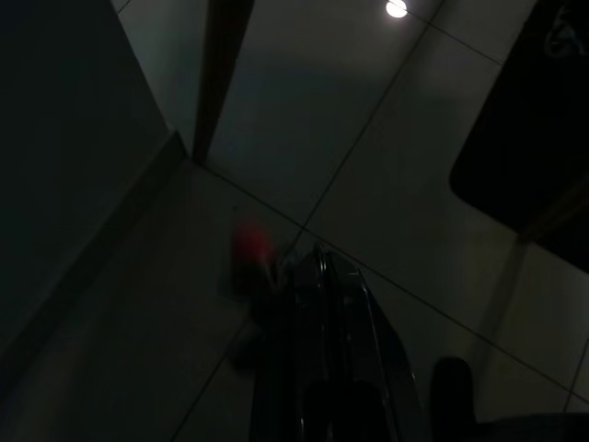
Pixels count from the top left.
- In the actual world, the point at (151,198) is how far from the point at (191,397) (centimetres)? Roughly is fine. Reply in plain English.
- distance from the point at (151,198) to the point at (191,397) is roughly 36 cm
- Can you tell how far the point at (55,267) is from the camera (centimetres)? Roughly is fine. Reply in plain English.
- The camera is separated from the point at (55,267) by 53 cm.
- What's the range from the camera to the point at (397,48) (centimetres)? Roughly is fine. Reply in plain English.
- Along the camera's viewing axis, the point at (397,48) is 82 cm out.
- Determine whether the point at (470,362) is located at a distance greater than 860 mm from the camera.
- no
